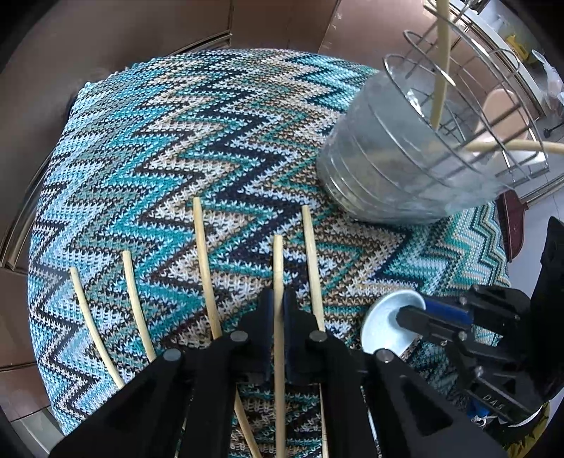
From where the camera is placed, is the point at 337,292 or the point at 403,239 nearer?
the point at 337,292

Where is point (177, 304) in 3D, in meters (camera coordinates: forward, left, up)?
(0.112, 0.060, -0.040)

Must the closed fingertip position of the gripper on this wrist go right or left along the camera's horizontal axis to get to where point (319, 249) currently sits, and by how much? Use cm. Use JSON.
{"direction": "right", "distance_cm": 2.6}

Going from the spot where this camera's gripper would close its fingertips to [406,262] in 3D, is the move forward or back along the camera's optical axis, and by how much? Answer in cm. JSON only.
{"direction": "forward", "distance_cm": 1.9}

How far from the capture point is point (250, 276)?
0.409 feet

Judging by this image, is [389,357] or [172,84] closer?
[389,357]

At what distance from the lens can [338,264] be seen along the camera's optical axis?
0.450 ft

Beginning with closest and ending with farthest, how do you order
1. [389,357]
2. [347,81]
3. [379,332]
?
[389,357] < [379,332] < [347,81]

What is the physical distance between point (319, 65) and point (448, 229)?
23.5 centimetres

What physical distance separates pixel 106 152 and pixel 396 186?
208 mm

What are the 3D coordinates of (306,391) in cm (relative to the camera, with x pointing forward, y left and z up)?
(11.1, -1.8, -9.8)

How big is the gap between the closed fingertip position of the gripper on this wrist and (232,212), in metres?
0.058

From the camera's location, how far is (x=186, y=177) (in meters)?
0.132

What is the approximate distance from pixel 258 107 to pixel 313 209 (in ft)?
0.333

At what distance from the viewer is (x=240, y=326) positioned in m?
0.087

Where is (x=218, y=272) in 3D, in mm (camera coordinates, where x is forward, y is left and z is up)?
(122, 35, -21)

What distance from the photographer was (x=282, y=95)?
16.9 cm

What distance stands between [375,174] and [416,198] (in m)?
0.031

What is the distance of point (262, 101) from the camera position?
16.3cm

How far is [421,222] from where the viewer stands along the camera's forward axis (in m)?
0.154

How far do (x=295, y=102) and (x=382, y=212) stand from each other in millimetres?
125

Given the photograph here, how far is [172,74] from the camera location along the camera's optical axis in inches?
6.15

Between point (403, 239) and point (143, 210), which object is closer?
point (143, 210)

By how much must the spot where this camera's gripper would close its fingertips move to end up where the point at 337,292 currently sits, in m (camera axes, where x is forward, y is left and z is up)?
(0.002, -0.038, -0.001)

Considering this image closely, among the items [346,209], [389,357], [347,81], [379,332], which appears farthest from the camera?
[347,81]

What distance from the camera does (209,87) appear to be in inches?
6.21

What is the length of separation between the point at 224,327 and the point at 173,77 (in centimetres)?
23.1
